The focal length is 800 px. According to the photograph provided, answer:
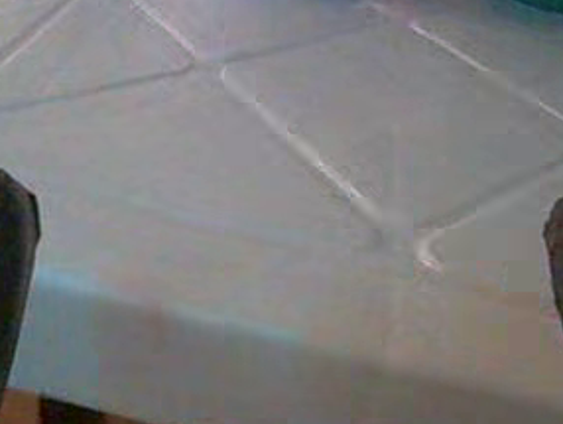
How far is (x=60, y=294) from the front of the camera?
6.47 inches

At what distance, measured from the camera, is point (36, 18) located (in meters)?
0.279

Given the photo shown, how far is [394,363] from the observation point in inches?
6.17

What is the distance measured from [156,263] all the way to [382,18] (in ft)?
0.631

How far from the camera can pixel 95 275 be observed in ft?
0.534

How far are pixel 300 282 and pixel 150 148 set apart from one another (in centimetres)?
6.3

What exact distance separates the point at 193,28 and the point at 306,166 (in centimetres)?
10.3

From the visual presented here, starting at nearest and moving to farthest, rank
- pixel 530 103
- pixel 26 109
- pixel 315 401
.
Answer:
pixel 315 401 → pixel 26 109 → pixel 530 103

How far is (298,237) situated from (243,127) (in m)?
0.052

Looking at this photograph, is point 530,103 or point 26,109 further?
point 530,103

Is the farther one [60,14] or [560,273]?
[60,14]

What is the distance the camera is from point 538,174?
224 millimetres

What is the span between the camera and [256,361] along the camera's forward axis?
162 mm

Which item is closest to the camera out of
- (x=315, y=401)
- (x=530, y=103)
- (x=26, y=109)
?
(x=315, y=401)

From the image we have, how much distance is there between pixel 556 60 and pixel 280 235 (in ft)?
0.568

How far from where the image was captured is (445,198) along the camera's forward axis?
0.206 metres

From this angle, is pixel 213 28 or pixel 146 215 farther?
pixel 213 28

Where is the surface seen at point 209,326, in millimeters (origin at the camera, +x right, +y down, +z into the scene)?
(-15, 23, 160)

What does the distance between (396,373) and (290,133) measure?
0.290 ft

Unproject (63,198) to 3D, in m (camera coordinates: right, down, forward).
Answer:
(-0.051, -0.003, 0.182)

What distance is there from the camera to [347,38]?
11.73 inches

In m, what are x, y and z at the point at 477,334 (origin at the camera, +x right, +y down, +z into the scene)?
(0.039, 0.024, 0.162)

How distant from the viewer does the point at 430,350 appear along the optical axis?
15.8 cm
